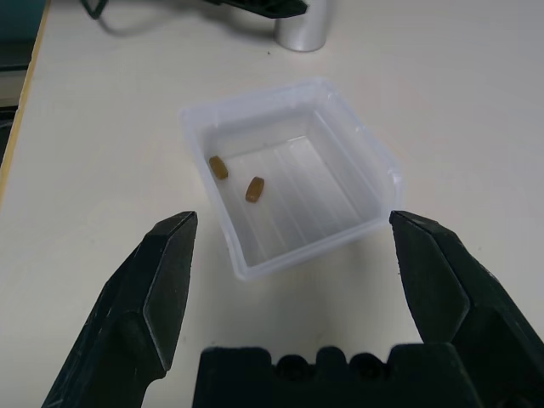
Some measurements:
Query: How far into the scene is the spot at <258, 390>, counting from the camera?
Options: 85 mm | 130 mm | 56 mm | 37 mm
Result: 56 mm
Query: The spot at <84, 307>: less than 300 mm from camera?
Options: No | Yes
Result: Yes
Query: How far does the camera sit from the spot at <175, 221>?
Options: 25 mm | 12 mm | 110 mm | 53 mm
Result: 110 mm
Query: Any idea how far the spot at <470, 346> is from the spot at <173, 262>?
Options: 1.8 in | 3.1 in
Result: 3.1 in
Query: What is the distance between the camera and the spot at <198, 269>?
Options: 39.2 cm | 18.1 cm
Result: 18.1 cm
